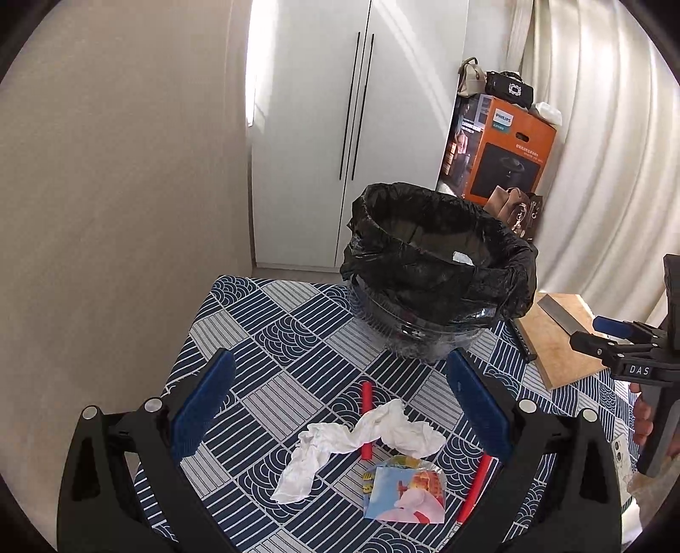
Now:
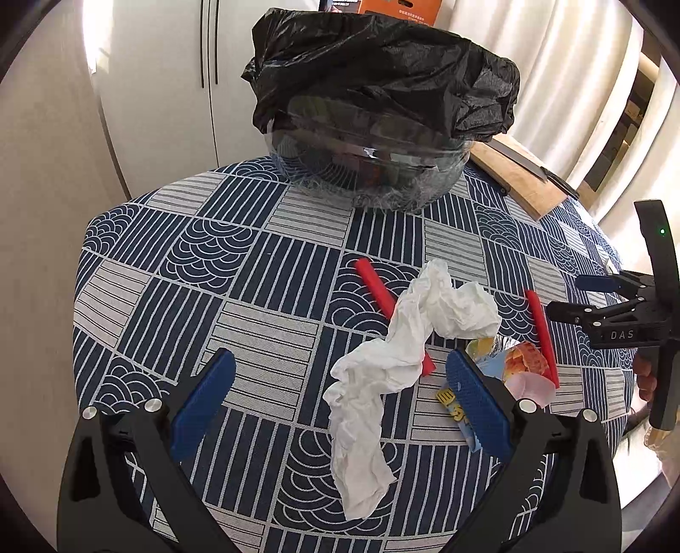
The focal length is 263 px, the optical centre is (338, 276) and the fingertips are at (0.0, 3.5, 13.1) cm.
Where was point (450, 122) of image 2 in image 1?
[444, 317]
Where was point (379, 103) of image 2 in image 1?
[393, 300]
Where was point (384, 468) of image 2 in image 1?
[307, 489]
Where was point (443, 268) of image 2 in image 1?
[397, 406]
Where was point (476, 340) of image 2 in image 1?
[404, 456]
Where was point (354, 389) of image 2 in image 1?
[316, 440]
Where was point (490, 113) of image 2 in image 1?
[484, 310]
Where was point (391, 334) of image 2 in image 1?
[355, 427]
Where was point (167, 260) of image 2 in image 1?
[261, 332]
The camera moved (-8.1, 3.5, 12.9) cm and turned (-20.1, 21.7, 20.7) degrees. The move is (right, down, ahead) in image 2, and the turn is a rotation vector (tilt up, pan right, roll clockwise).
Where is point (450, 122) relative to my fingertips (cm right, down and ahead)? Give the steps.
Match in image 1: (444, 317)
Lens distortion: too large to triangulate
Estimated depth ≈ 15.2 cm
Right of the camera ≈ 8.0 cm
Down from the camera ≈ -11.0 cm
Offset = (right, down, depth) - fingertips = (8.0, -11.0, 15.2) - (0.0, 3.5, 13.1) = (8.0, -14.5, 2.1) cm
Between the fingers? no
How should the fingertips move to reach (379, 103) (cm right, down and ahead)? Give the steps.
Match in image 1: (393, 300)
Lens distortion: too large to triangulate
Estimated depth ≈ 13.6 cm
Right of the camera ≈ 2.5 cm
Down from the camera ≈ -10.8 cm
Offset = (right, down, depth) - fingertips = (2.5, -10.8, 13.6) - (0.0, 3.5, 13.1) = (2.5, -14.3, 0.5) cm
Between the fingers? no
